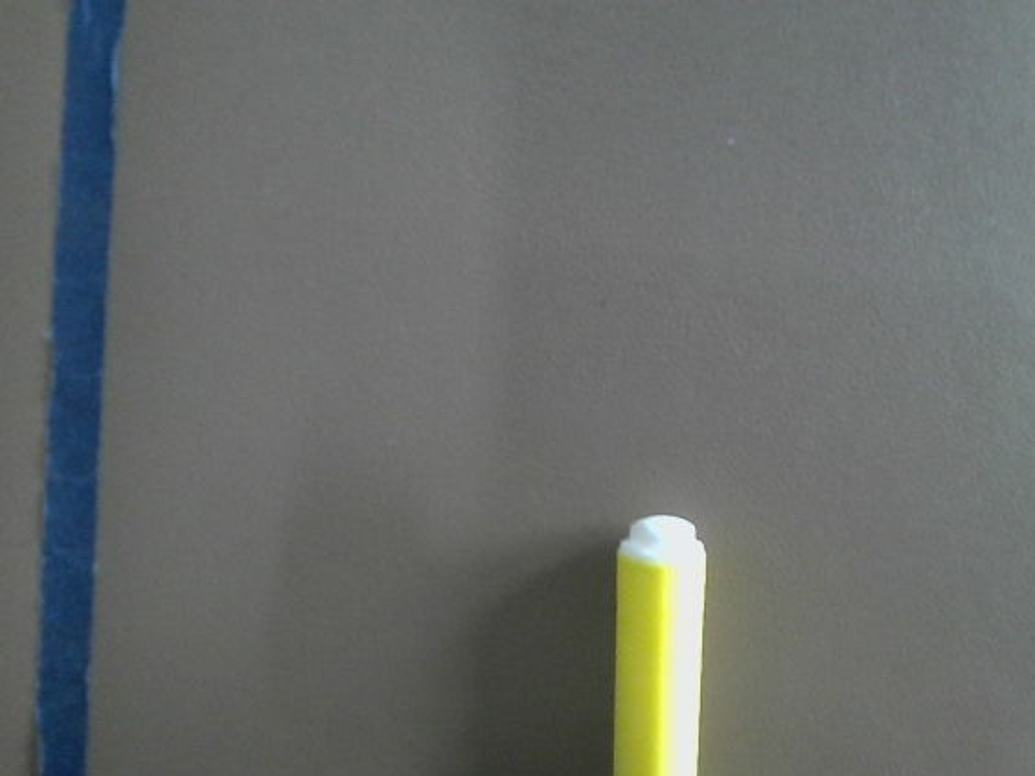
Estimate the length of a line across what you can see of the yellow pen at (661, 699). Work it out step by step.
Real size ≈ 1.6 cm
Endpoints: (614, 698), (699, 700)
Size in the image = sqrt((699 - 614)^2 + (700 - 698)^2) = 85 px
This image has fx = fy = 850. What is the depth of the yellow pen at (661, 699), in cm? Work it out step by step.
Distance = focal length * real size / size in the image = 850 * 1.6 / 85 = 16.0 cm
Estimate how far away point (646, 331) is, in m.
0.160
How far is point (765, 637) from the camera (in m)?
0.165
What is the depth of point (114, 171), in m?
0.154
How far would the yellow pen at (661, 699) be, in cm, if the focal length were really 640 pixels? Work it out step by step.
Distance = focal length * real size / size in the image = 640 * 1.6 / 85 = 12.0 cm
